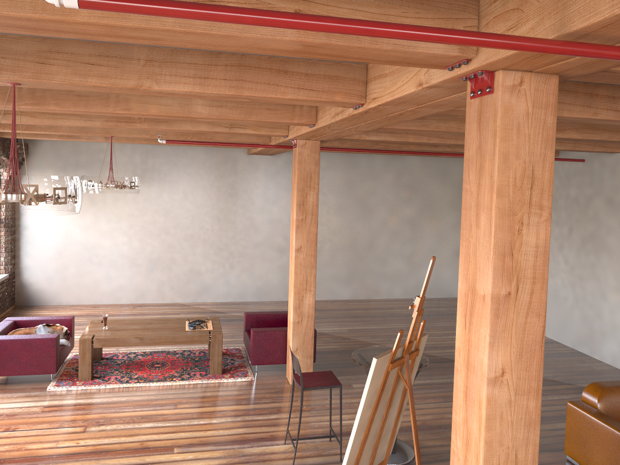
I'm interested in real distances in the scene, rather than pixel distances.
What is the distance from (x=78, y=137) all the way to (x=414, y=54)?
7.76 metres

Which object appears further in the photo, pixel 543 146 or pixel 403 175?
pixel 403 175

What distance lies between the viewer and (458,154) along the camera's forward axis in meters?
8.02

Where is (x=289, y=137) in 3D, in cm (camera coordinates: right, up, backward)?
(-25, 86, -655)

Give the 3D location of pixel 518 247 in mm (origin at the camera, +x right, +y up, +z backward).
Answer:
(927, -179, -2384)

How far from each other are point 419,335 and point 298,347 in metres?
3.50

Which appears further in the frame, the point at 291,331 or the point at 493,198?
the point at 291,331

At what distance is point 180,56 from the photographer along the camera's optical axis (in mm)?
3427

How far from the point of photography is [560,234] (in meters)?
9.05

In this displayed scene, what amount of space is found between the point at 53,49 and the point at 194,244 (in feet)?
26.1

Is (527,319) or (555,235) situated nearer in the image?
(527,319)

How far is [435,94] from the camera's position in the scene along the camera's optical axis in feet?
9.88

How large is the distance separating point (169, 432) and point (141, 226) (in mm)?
5994

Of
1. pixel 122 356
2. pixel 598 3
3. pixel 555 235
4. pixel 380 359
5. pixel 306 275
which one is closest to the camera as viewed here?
pixel 598 3

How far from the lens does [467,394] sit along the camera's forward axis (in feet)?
8.32

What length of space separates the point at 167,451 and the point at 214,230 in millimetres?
6345

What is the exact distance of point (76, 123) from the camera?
6.03m

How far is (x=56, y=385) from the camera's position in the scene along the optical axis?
647 cm

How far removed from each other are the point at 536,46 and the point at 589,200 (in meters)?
7.63

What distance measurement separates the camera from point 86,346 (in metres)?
6.61

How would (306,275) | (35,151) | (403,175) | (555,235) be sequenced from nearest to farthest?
(306,275)
(555,235)
(35,151)
(403,175)

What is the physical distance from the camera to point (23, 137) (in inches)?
338

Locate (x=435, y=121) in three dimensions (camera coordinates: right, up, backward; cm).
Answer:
(127, 87, -542)
